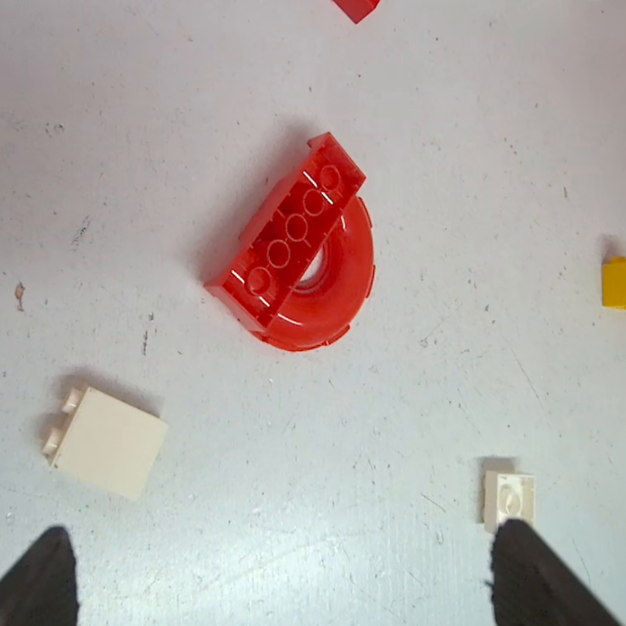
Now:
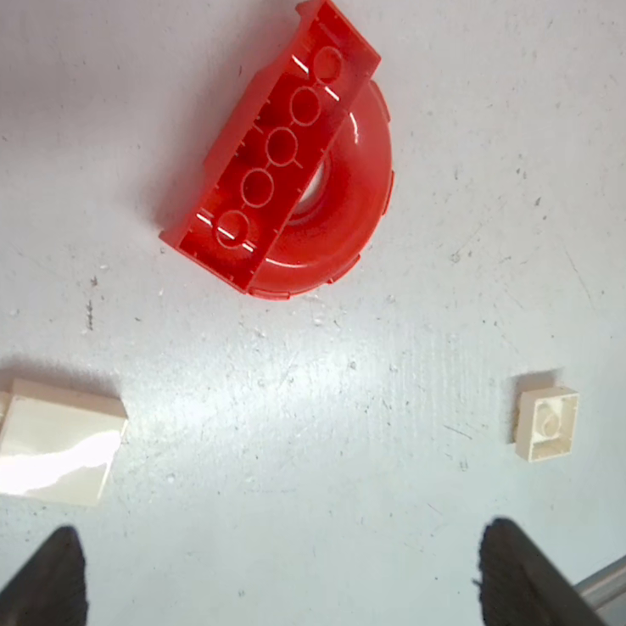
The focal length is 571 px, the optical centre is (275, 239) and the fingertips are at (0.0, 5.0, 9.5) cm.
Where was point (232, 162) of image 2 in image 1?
[261, 233]
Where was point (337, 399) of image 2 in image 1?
[330, 450]
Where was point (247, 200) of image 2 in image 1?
[271, 261]
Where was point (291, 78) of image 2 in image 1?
[303, 184]
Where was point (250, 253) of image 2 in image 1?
[268, 306]
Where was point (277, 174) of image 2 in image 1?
[293, 246]
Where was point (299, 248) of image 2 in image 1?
[304, 311]
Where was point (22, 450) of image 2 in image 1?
[84, 443]
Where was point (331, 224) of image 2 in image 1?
[328, 297]
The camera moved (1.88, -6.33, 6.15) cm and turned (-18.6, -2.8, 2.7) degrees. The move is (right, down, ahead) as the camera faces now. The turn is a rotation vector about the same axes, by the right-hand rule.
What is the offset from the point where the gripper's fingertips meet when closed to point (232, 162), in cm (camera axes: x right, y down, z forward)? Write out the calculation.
Same point in image 1: (261, 233)
Lens distortion: small
Corrected for the turn = (261, 233) rotated by (18.6, 2.8, -2.7) degrees = (284, 40)
Parallax in y = 40 - 162 = -122 px
Pixels from centre = 40 - 239 = -199 px
Depth = (focal length · move down - pixels from centre · move ahead) / parallax = (571 · (-6.33) - (-199) · 6.15) / (-122) = (-3614.43 - (-1223.85)) / (-122) = -2390.58 / (-122) = 19.6 cm
Right of the camera = (x - centre x) · depth / focal length = (232 - 275) · 19.6 / 571 = -1.5 cm
Down from the camera = (y - centre y) · depth / focal length = (162 - 239) · 19.6 / 571 = -2.6 cm
From the fingertips = (right, down, depth) - fingertips = (-1.5, -2.6, 19.6) - (0.0, 5.0, 9.5) = (-1.5, -7.6, 10.1) cm
If I closed now, would that point be between the fingertips? no
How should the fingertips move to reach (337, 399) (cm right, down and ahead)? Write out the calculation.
Same point in image 1: (330, 450)
Lens distortion: small
Corrected for the turn = (330, 450) rotated by (18.6, 2.8, -2.7) degrees = (359, 253)
Parallax in y = 253 - 399 = -146 px
Pixels from centre = 253 - 239 = 14 px
Depth = (focal length · move down - pixels from centre · move ahead) / parallax = (571 · (-6.33) - 14 · 6.15) / (-146) = (-3614.43 - 86.1) / (-146) = -3700.53 / (-146) = 25.3 cm
Right of the camera ≈ 2.7 cm
Down from the camera ≈ 6.6 cm
From the fingertips = (right, down, depth) - fingertips = (2.7, 6.6, 25.3) - (0.0, 5.0, 9.5) = (2.7, 1.6, 15.8) cm
If I closed now, would that point be between the fingertips? no
